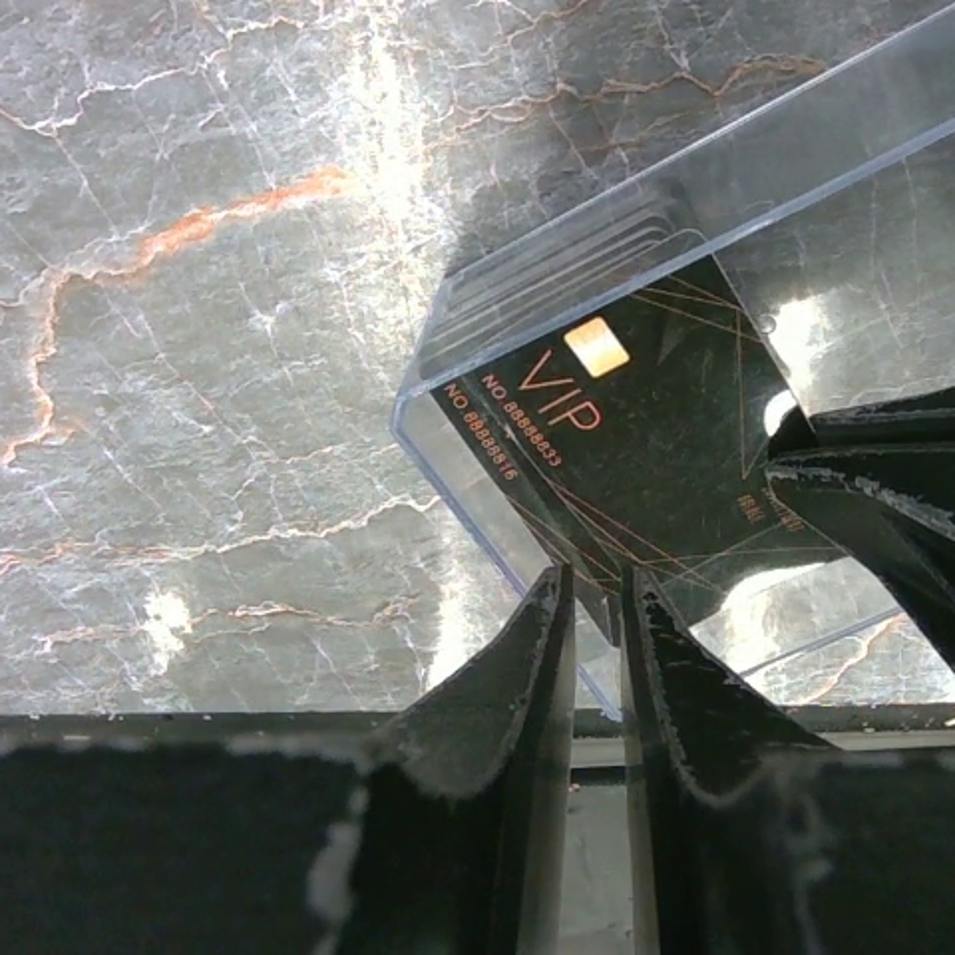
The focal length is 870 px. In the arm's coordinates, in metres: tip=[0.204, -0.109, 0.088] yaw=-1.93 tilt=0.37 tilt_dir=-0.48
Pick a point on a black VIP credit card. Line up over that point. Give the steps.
Black VIP credit card: at (615, 418)
Going straight down, the gripper lands at: (590, 483)
Offset right in the image ≈ 0.005 m
Offset up in the image ≈ 0.015 m
Image right, in the arm's axes = (cos(yaw), sin(yaw)) = (cos(-1.93), sin(-1.93)) = (-0.352, -0.936)
Image up, in the arm's axes = (-sin(yaw), cos(yaw)) = (0.936, -0.352)
Move = offset right × image right + offset up × image up = 0.005 × (-0.352, -0.936) + 0.015 × (0.936, -0.352) = (0.012, -0.010) m
Goal = tip + move = (0.204, -0.109) + (0.012, -0.010) = (0.216, -0.119) m
Length of the move = √(0.012² + (-0.010)²) = 0.016 m
Lined up to begin with (within 0.02 m)? 0.016 < 0.02, so yes
